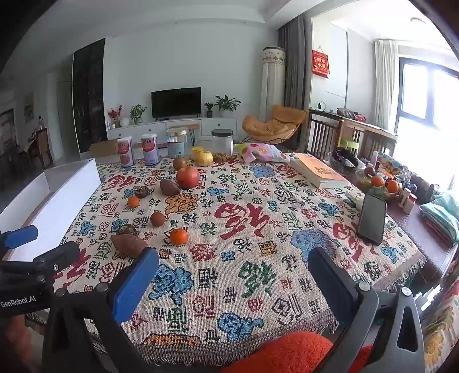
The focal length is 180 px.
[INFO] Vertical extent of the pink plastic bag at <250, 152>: 55 mm
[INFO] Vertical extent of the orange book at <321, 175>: 41 mm
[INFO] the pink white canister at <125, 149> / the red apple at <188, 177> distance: 359 mm
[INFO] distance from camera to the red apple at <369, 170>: 708 mm
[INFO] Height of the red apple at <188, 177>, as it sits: 54 mm
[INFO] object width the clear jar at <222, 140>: 82 mm
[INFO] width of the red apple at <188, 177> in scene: 65 mm
